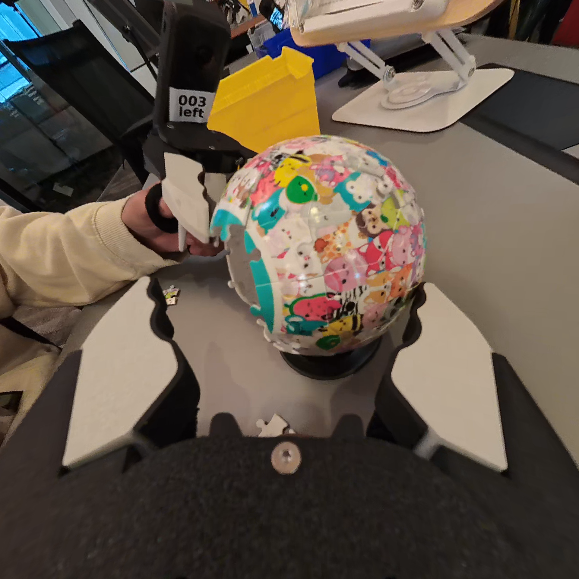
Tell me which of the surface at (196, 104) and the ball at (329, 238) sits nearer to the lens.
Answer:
The ball at (329, 238) is in front.
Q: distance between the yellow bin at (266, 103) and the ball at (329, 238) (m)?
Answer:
About 0.38 m apart.
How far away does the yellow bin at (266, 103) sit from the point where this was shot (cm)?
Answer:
Estimated at 37 cm.
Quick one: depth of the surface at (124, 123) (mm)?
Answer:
It's about 1056 mm away.
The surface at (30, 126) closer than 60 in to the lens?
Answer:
no
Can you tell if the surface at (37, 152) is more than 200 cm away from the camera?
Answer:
yes
